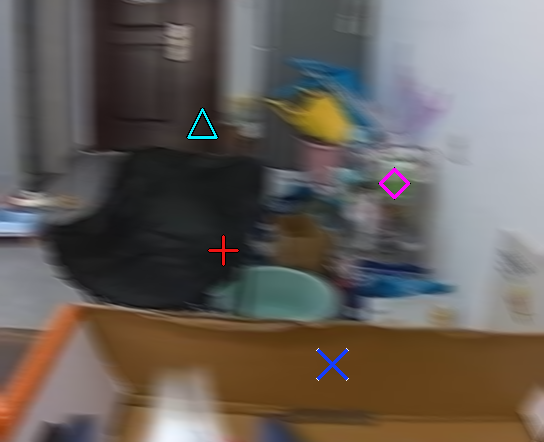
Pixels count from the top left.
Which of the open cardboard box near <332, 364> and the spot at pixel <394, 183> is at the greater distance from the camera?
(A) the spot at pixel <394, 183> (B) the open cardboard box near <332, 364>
A
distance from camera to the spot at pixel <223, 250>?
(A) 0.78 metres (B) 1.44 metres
B
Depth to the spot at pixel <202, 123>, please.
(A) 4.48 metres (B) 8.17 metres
A
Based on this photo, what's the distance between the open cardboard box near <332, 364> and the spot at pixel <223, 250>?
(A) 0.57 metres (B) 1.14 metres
B
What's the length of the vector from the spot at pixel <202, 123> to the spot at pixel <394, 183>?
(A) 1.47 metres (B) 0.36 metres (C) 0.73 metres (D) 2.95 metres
D
